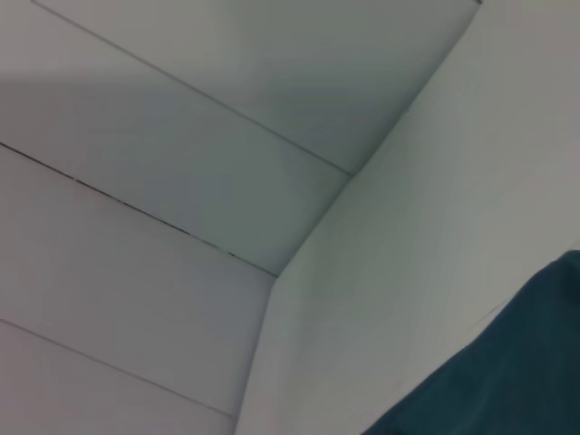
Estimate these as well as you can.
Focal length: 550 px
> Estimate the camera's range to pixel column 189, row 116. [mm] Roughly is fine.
1120
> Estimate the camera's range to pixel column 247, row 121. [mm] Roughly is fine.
1106
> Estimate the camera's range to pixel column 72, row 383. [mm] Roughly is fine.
996
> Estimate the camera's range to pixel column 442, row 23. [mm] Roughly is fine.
928
